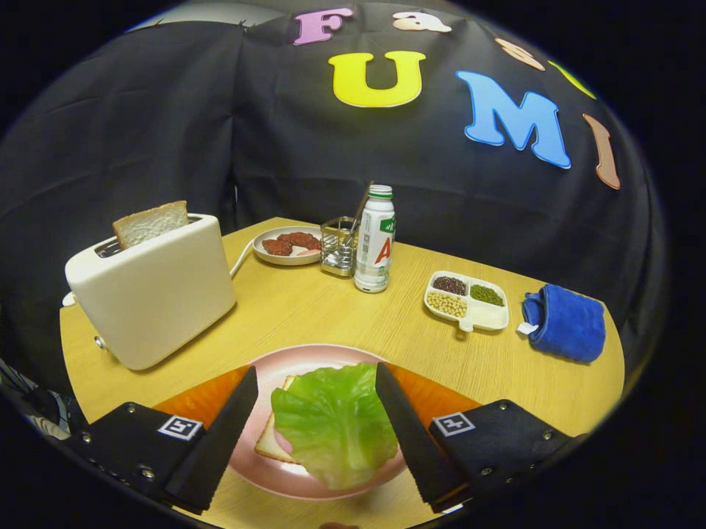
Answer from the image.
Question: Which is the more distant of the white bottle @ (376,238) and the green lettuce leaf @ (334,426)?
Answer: The white bottle

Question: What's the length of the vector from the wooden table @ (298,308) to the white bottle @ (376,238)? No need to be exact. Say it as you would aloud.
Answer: One hundred seventy-eight millimetres

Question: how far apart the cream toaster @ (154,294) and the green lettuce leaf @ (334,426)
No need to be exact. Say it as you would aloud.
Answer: Two hundred forty-three millimetres

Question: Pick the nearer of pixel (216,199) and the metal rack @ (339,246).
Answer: The metal rack @ (339,246)

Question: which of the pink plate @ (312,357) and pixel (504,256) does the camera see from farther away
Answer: Pixel (504,256)

